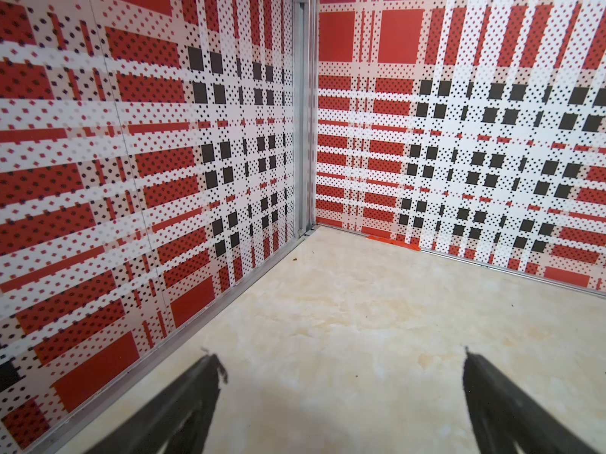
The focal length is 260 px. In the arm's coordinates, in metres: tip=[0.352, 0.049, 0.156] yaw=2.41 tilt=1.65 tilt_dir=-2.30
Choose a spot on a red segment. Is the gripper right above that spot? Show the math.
Red segment: at (89, 377)
Going straight down, the gripper lands: below the image
Offset right in the image ≈ -0.245 m
Offset up in the image ≈ 0.125 m
Image right, in the arm's axes = (cos(yaw), sin(yaw)) = (cos(2.41), sin(2.41)) = (-0.744, 0.668)
Image up, in the arm's axes = (-sin(yaw), cos(yaw)) = (-0.668, -0.744)
Move = offset right · image right + offset up · image up = -0.245 · (-0.744, 0.668) + 0.125 · (-0.668, -0.744) = (0.099, -0.257) m
Target = tip + move = (0.352, 0.049) + (0.099, -0.257) = (0.451, -0.208) m
Length of the move = √(0.099² + (-0.257)²) = 0.275 m
Lined up (within 0.02 m)? 0.275 ≥ 0.02, so no
